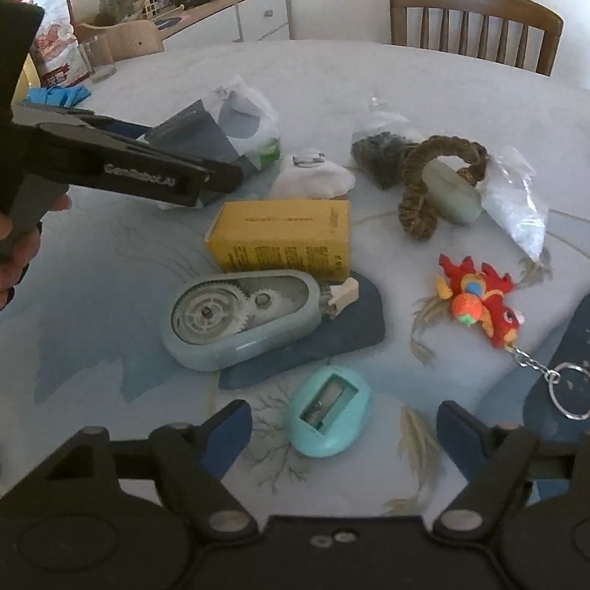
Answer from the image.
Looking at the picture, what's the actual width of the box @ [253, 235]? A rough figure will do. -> approx. 4cm
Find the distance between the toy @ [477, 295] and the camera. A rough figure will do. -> approx. 19cm
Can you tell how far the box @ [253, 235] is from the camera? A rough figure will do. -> approx. 19cm
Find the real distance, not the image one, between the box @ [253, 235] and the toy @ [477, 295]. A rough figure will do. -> approx. 11cm
